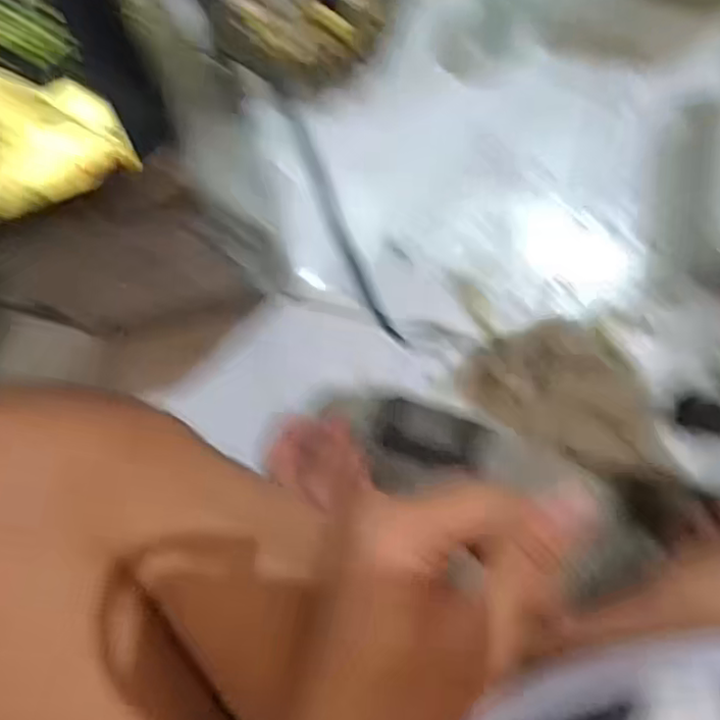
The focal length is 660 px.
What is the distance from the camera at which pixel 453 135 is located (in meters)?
0.47

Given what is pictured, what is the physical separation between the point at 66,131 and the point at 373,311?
264 mm

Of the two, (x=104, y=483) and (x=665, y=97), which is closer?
(x=104, y=483)

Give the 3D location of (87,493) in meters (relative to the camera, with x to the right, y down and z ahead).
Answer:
(-0.110, 0.054, 0.265)

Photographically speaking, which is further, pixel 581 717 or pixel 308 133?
pixel 308 133

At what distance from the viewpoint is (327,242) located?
1.563 ft

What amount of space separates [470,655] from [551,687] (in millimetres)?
78

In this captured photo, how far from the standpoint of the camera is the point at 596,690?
258mm

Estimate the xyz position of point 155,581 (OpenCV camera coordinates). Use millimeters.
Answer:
(-79, 86, 255)

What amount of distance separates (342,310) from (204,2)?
248 millimetres

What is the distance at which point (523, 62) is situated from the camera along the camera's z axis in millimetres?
472

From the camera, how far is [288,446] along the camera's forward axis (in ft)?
1.29

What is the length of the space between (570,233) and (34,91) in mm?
349

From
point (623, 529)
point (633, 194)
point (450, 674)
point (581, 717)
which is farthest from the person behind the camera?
point (633, 194)

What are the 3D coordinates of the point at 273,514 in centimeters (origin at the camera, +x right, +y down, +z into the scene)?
(-3.8, 6.8, 29.0)

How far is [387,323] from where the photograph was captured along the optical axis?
46.7 cm

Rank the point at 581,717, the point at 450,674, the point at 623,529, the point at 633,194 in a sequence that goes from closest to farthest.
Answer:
the point at 450,674, the point at 581,717, the point at 623,529, the point at 633,194

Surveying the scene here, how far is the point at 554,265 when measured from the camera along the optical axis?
460 millimetres

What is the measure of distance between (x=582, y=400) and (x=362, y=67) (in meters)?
0.28

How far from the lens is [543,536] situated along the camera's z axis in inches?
8.48

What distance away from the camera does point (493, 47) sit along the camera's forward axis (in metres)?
0.47

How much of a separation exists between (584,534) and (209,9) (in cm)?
45.1

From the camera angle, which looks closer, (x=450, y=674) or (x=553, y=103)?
(x=450, y=674)
